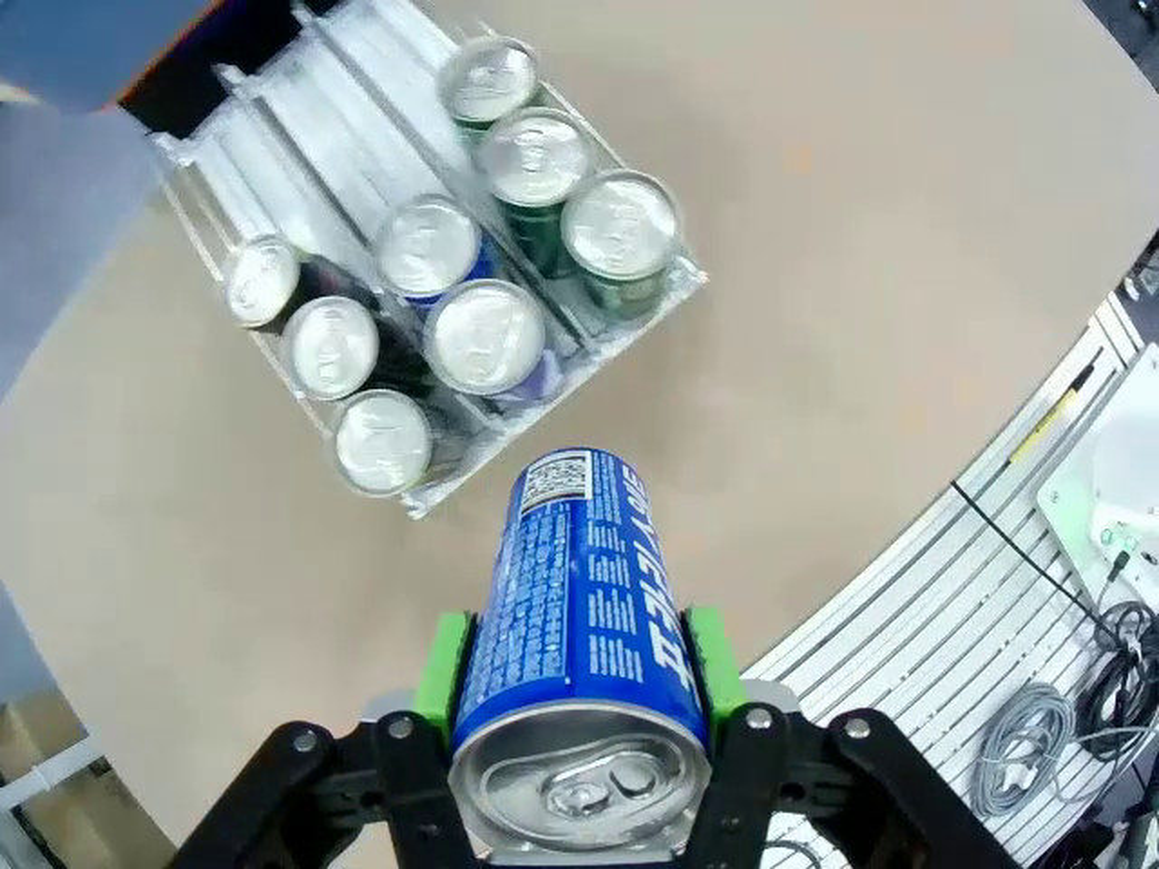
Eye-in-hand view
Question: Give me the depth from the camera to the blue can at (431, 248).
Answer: 28.4 cm

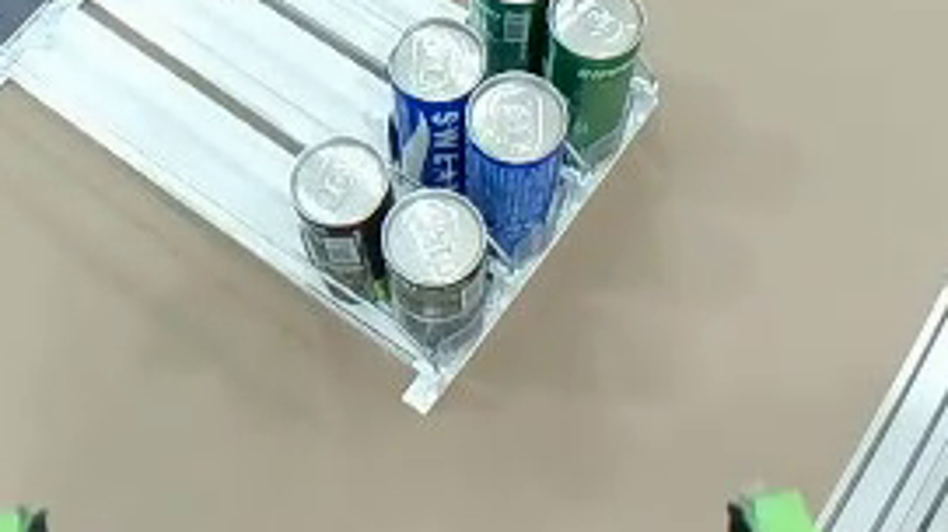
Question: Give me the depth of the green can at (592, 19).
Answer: 65.4 cm

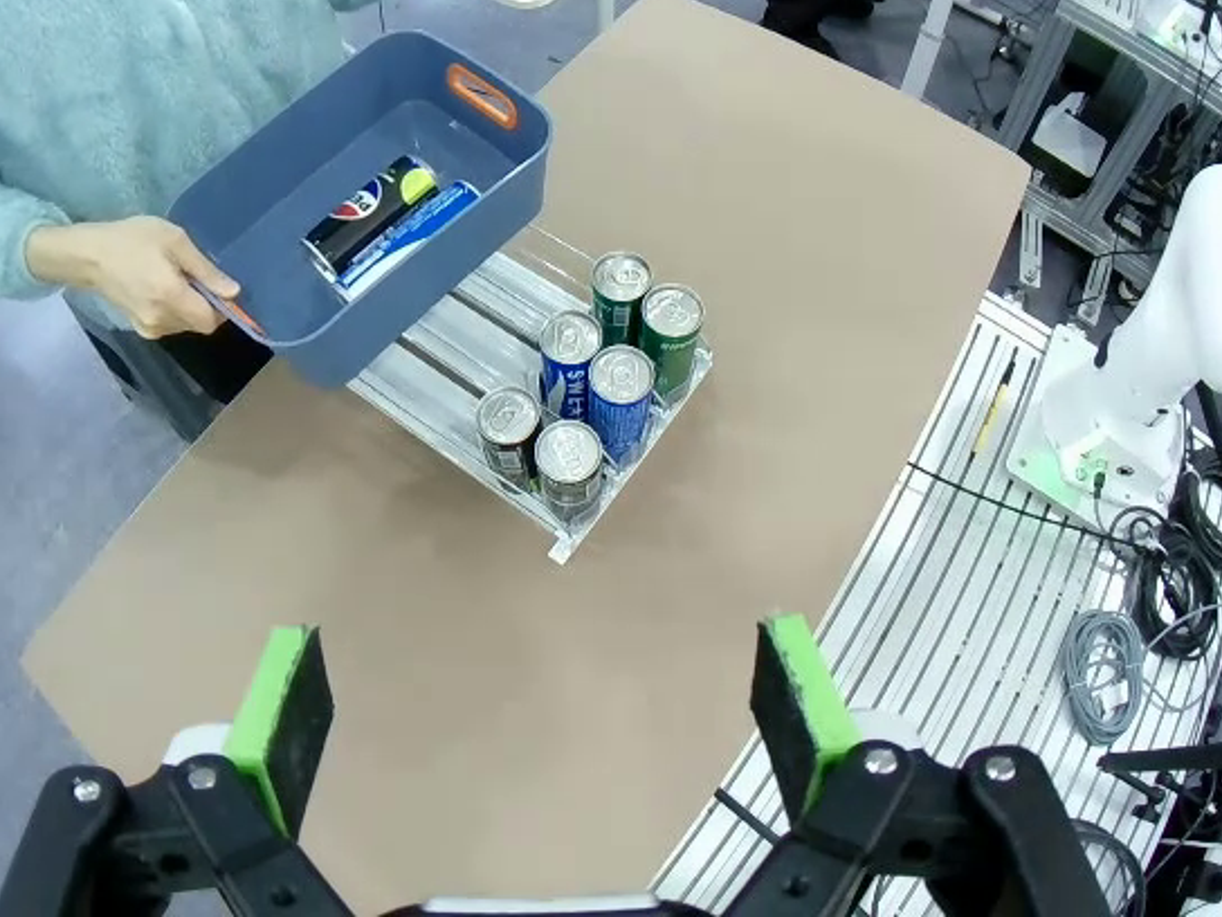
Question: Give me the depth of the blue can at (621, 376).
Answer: 62.8 cm

